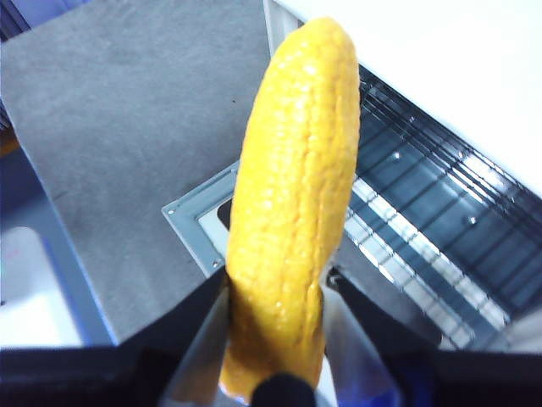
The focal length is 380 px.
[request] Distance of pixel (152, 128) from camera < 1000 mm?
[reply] yes
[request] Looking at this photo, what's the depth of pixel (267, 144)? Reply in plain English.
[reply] Looks like 109 mm.
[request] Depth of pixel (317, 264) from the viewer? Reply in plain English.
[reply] 110 mm, roughly.
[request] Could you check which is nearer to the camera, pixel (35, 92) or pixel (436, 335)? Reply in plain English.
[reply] Pixel (436, 335) is in front.
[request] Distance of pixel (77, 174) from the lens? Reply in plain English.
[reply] Roughly 468 mm from the viewpoint.
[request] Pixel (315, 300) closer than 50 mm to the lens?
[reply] no
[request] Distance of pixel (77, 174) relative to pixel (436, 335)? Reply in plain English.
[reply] Approximately 435 mm.
